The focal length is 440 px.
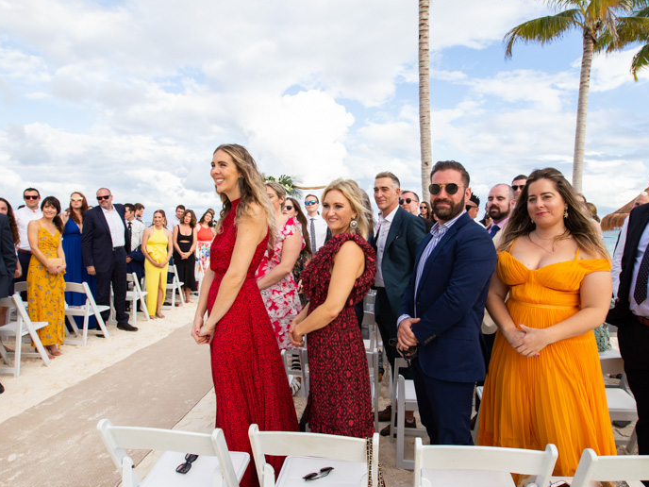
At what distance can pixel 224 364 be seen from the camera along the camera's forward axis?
2.54 metres

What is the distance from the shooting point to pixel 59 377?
513cm

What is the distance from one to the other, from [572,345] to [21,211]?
8.02m

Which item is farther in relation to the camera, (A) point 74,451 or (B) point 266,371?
(A) point 74,451

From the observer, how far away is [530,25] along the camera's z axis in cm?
1391

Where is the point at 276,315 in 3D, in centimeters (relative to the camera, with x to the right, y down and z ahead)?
(-45, 69, 415)

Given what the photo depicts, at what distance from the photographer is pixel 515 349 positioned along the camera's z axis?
2414 mm

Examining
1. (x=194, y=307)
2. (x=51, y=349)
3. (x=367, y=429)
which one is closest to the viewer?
(x=367, y=429)

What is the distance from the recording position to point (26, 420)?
3.97 m

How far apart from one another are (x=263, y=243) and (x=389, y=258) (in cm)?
155

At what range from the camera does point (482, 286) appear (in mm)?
2311

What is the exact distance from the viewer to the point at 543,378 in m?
2.31

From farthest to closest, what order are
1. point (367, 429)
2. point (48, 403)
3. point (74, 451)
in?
point (48, 403), point (74, 451), point (367, 429)

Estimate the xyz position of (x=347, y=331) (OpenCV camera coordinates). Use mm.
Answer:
(132, 507, 2514)

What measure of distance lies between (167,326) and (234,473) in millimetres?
6382

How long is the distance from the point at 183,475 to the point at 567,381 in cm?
201

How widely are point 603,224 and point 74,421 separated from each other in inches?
269

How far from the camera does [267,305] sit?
13.7ft

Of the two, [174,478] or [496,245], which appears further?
[496,245]

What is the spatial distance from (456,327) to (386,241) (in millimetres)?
1695

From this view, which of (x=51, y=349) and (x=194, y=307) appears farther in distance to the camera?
(x=194, y=307)

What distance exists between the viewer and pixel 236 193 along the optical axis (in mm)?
2679

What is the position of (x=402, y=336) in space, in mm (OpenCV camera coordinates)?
(451, 539, 2539)
